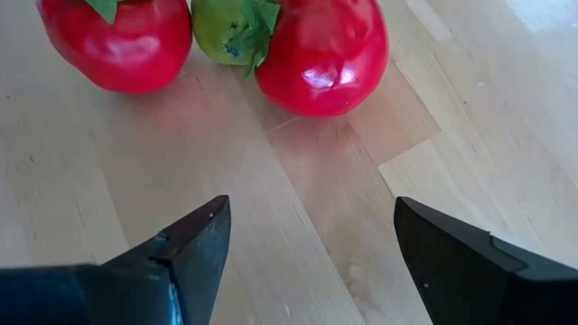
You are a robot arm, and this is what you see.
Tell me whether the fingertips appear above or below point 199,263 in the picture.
above
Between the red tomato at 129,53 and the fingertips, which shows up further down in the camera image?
the fingertips
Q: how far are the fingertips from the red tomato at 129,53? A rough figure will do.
4 in
